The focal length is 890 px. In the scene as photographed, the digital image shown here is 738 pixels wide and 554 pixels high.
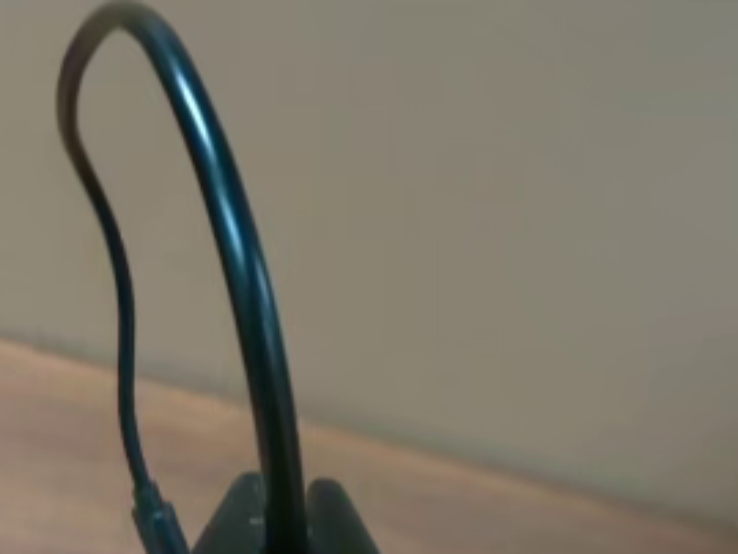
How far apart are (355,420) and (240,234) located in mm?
726

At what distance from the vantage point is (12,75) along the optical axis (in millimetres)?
611

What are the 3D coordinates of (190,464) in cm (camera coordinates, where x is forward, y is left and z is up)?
(71.5, 14.3, -14.9)

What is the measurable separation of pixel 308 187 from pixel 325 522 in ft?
1.978

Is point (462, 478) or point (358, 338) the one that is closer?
point (358, 338)

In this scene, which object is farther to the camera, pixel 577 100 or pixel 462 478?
pixel 462 478

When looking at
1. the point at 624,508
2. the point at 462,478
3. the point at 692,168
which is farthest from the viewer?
the point at 624,508

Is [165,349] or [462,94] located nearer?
[462,94]

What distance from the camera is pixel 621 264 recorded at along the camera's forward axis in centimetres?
73.3

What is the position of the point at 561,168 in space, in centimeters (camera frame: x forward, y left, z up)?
(68.0, -14.3, 8.3)

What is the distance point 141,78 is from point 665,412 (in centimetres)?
54.3

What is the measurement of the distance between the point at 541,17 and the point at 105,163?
0.333 m

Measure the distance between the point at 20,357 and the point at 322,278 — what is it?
262mm

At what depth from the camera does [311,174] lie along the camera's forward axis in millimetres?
671

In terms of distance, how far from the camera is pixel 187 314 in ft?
2.433

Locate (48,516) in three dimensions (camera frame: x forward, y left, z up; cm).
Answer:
(62.4, 22.7, -16.9)

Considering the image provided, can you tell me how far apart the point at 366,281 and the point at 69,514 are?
28.5 cm

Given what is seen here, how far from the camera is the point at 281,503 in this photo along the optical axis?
0.291 feet

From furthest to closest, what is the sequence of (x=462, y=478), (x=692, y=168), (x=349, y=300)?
(x=462, y=478), (x=349, y=300), (x=692, y=168)

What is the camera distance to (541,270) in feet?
2.404

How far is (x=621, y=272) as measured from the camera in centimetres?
73.9

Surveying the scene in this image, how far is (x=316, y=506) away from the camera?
3.40 inches

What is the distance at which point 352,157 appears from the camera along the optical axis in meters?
0.665
